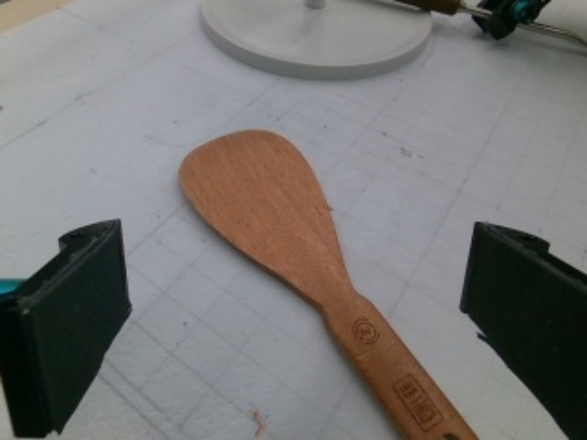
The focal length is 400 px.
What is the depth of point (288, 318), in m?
0.191
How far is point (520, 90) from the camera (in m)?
0.309
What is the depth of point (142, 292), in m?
0.197
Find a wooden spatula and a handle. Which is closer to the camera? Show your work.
Wooden spatula: at (248, 180), depth ≈ 23.4 cm
Handle: at (426, 417), depth ≈ 15.8 cm
Compare the depths: 15.8 < 23.4
Answer: handle
